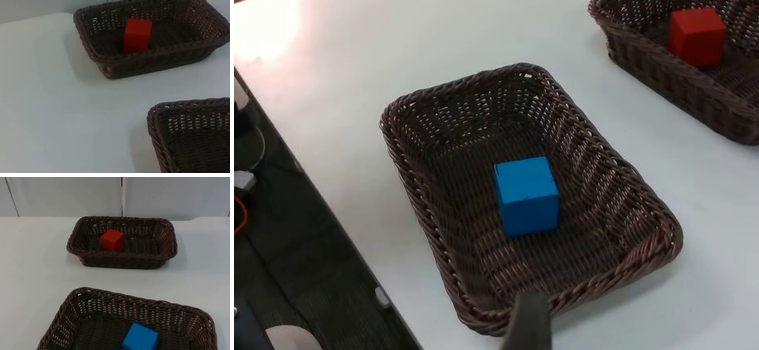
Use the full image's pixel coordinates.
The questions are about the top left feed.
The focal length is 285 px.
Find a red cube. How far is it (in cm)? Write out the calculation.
Pixel: (136, 35)
Edges: (124, 35), (149, 37)
Apparent size = √((149 - 124)² + (37 - 35)²) = 25 px
Physical size ≈ 5.0 cm
Depth = focal length × physical size / apparent size = 285 × 5.0 / 25 = 57.0 cm
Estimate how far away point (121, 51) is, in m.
0.612
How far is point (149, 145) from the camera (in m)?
0.473
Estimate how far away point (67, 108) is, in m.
0.534
